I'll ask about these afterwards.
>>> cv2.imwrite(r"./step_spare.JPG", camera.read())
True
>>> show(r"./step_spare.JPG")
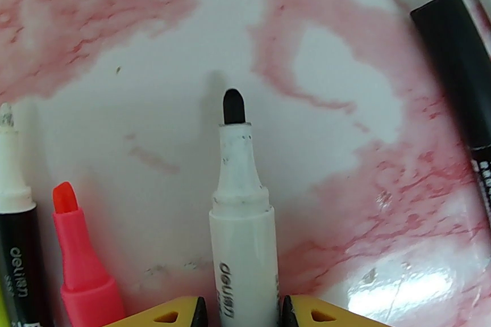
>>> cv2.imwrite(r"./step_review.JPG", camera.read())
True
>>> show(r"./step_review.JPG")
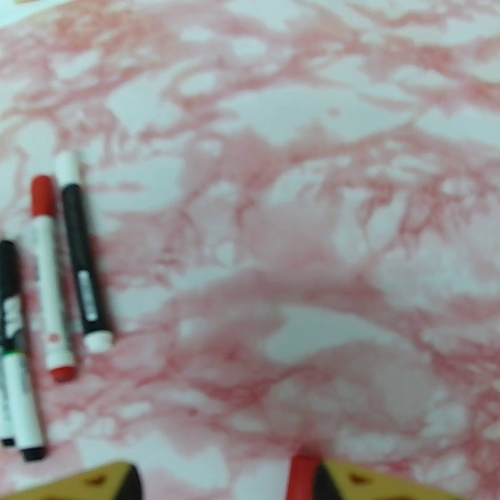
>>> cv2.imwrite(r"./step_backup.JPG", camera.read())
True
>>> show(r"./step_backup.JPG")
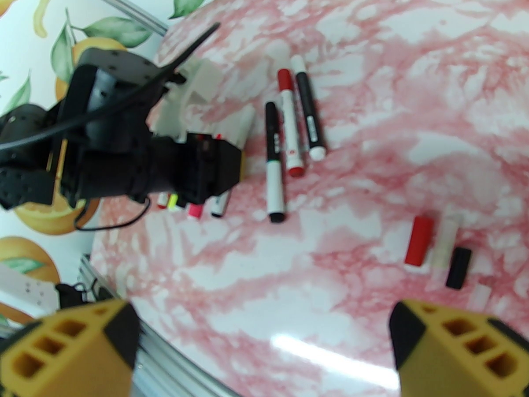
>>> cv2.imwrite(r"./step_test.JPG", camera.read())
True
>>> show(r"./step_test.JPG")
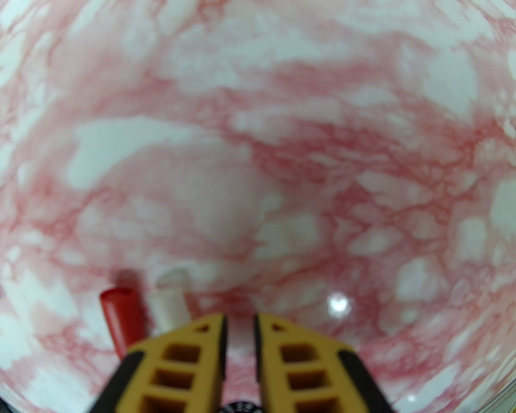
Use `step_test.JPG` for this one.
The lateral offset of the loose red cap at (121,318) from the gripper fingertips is 53 mm to the left.
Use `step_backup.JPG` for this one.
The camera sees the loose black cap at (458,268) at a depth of 168 mm.
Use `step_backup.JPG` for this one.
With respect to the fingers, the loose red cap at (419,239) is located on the right.
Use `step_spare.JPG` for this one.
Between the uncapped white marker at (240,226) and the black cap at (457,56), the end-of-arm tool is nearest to the uncapped white marker.
